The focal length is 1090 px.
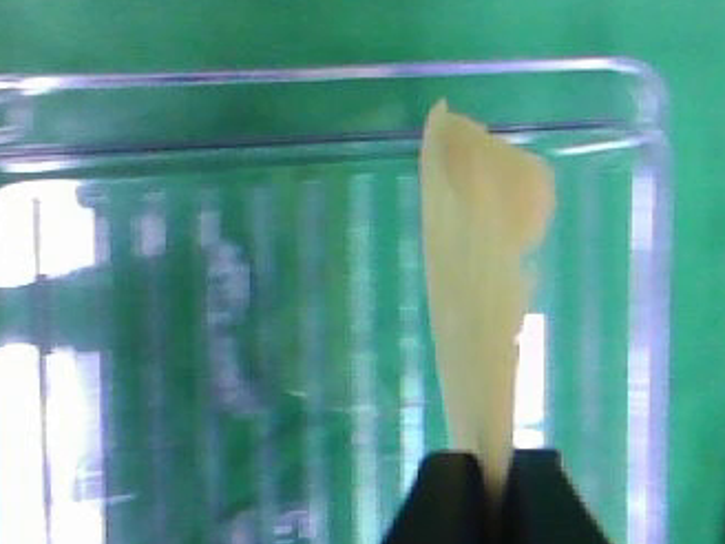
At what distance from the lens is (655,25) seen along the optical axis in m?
0.246

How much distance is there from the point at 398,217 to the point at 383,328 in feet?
0.082

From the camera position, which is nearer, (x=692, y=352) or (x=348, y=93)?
(x=348, y=93)

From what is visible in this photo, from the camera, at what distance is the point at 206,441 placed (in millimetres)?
242

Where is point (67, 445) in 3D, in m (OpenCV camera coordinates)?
(-0.061, 0.036, 0.237)

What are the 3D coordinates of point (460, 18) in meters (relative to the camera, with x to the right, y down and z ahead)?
(0.022, -0.056, 0.239)

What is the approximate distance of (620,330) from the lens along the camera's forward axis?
0.254 meters

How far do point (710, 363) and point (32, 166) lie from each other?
16.0cm

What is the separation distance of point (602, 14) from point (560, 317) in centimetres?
7.0

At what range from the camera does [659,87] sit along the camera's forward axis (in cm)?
24.8

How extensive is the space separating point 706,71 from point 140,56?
0.128 meters

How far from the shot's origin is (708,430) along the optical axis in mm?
262

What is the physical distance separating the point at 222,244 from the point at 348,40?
0.051 metres

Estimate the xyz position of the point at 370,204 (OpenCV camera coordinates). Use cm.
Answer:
(0.2, -1.5, 24.1)

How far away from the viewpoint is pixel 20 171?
0.229 meters

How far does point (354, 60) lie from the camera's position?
0.776 ft

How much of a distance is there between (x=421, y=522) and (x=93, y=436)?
15.2cm

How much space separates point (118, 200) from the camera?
0.233m

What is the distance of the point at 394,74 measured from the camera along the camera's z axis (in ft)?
0.780

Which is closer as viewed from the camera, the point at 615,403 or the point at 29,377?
the point at 29,377

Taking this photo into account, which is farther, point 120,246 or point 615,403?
point 615,403
